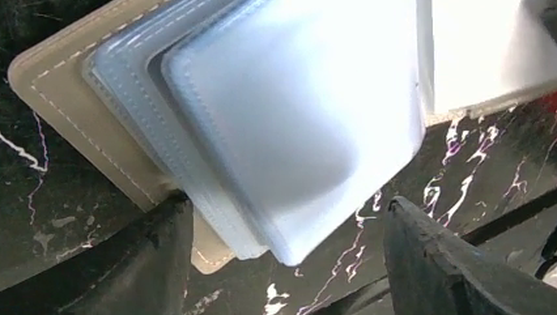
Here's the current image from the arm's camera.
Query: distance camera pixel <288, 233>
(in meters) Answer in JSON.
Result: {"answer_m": 0.153}
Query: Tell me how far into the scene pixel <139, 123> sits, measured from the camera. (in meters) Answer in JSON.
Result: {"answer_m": 0.108}
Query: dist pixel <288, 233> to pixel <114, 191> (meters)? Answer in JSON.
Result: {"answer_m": 0.046}
